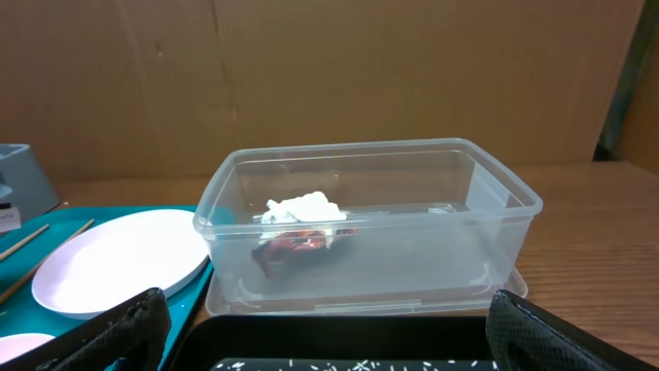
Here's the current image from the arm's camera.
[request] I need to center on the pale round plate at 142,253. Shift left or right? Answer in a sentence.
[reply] For alignment with the pale round plate at 142,253, the direction of travel is left.
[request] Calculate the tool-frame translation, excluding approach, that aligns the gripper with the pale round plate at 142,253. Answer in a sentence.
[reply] The alignment correction needed for the pale round plate at 142,253 in gripper coordinates is 9.0 inches to the left and 7.0 inches down.
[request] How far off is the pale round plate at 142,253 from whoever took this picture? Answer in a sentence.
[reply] Relative to the camera, the pale round plate at 142,253 sits at a depth of 16.2 inches.
